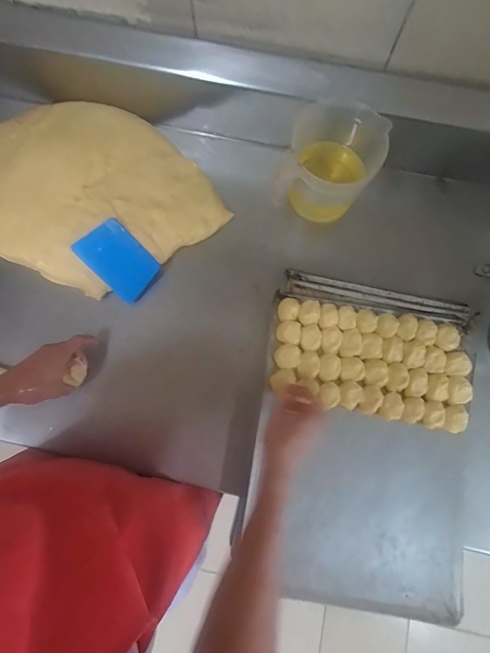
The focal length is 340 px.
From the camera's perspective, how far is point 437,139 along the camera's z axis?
1.854 ft

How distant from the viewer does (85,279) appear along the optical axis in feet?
1.961

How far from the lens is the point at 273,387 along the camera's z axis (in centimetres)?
55.6

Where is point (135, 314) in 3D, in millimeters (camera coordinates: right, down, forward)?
(-196, -22, 611)

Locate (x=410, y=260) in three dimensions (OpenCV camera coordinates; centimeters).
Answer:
(30.4, -12.1, 62.9)

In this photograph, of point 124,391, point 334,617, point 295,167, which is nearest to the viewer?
point 295,167

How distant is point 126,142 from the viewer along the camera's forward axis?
2.055ft

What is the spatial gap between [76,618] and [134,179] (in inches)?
23.78

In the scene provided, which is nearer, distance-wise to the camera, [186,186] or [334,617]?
[186,186]

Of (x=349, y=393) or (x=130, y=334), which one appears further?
(x=130, y=334)

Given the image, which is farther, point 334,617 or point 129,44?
point 334,617

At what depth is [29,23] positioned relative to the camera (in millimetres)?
568

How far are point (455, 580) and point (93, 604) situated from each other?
0.519 metres

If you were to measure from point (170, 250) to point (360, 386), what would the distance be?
15.73 inches

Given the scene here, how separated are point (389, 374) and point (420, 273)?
0.208 m

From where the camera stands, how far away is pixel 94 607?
0.858ft

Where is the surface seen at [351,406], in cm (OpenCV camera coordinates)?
(16.9, 12.6, 54.4)

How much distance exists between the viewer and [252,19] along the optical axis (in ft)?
1.653

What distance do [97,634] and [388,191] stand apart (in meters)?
0.701

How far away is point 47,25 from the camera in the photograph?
561 mm

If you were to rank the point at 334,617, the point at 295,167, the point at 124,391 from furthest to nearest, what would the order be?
the point at 334,617 → the point at 124,391 → the point at 295,167

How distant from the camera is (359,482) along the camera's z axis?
544 mm

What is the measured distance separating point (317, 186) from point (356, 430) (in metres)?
0.397
